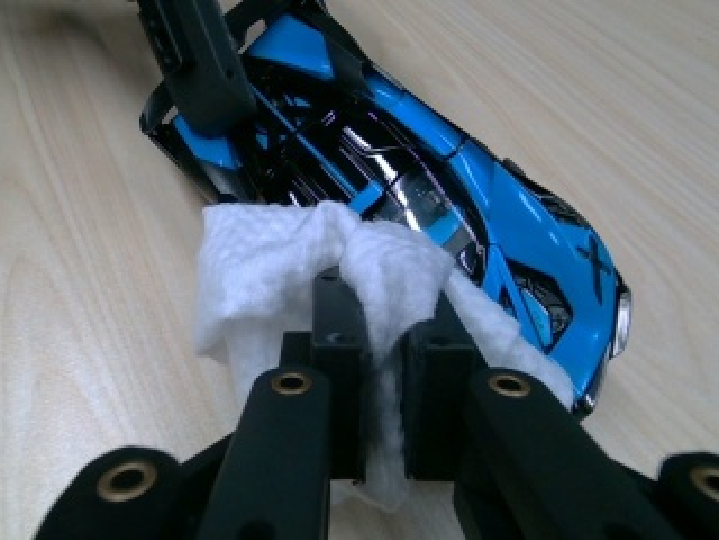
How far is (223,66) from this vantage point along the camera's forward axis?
131 mm

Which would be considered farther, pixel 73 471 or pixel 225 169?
pixel 225 169

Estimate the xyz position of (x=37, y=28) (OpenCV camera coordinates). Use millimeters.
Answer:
(-155, -117, 222)

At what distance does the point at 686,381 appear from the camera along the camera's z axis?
0.491 ft

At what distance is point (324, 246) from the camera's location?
0.08 meters

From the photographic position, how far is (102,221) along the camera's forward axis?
0.16 metres

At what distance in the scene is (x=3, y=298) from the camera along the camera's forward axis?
136mm

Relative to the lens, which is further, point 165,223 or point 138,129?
point 138,129

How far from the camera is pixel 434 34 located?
258 millimetres

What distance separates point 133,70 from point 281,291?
0.18 metres

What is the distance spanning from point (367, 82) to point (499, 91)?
107mm

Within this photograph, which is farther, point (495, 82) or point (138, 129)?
point (495, 82)

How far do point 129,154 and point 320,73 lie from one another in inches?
3.23

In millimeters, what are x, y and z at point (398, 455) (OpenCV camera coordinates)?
(6, 29, 76)

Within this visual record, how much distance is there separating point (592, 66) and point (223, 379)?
239mm

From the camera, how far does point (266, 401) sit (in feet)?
0.19

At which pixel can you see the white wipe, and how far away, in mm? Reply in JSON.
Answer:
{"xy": [281, 275], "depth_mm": 80}

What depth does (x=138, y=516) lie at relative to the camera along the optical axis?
45mm
